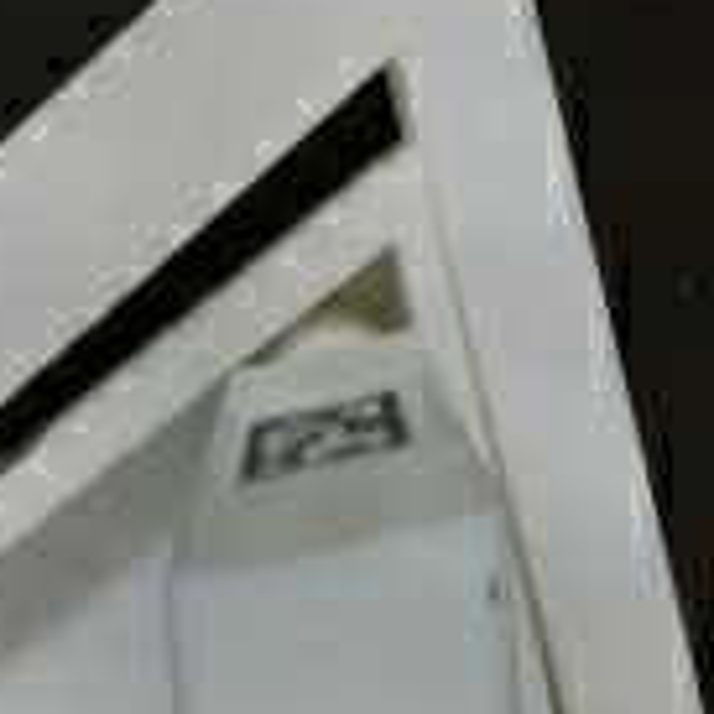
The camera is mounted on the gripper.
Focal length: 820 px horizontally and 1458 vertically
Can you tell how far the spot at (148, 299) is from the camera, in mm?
150mm.
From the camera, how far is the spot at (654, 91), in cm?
16.1cm.
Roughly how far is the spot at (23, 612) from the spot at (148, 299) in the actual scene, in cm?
4.8cm.
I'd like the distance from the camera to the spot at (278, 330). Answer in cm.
13.7cm.
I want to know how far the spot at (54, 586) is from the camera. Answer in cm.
16.3cm.
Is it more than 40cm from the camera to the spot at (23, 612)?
No.
